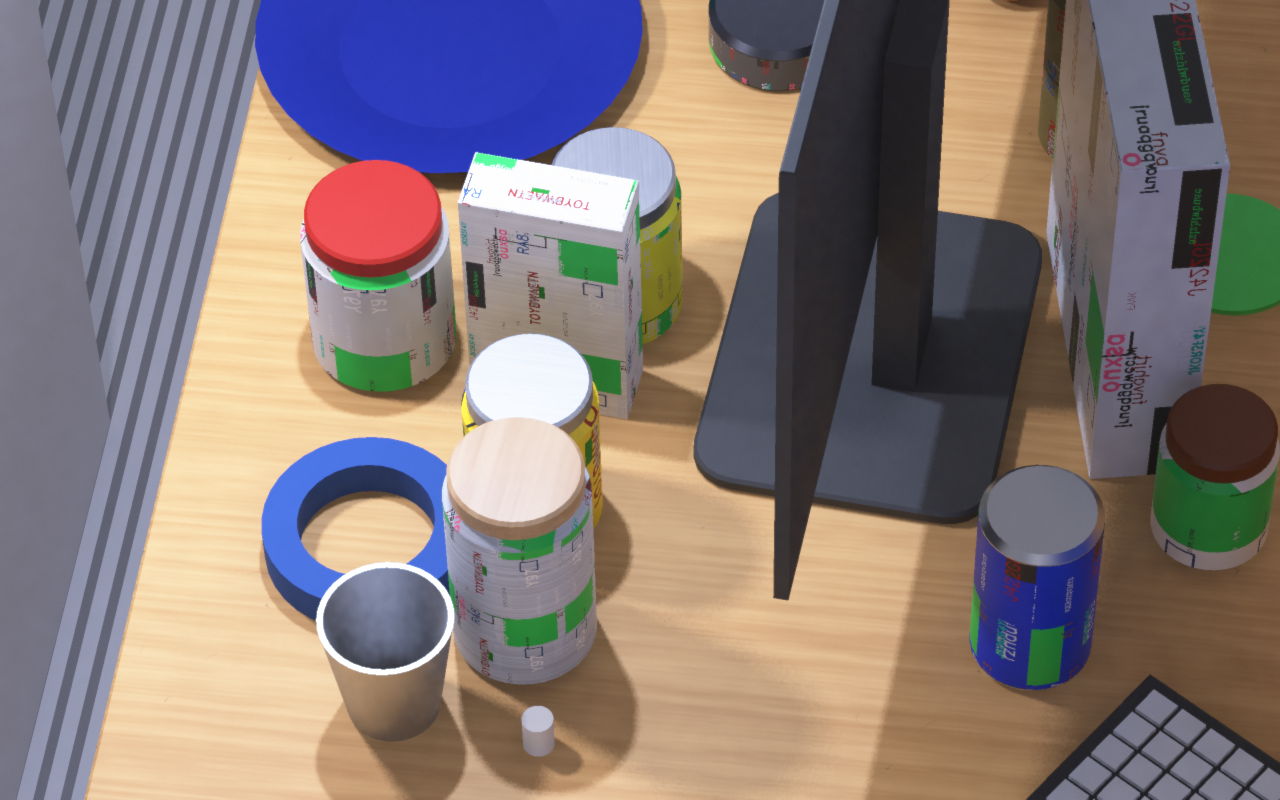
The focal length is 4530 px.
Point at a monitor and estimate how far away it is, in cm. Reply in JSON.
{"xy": [911, 315], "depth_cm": 250.7}
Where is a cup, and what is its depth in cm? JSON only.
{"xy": [388, 647], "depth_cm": 244.6}
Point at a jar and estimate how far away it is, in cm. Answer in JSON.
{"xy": [1215, 477], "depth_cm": 242.3}
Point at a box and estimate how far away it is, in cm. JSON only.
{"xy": [1134, 219], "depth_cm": 235.7}
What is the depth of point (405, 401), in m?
2.574
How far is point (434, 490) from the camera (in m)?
2.504
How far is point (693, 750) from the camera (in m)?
2.423
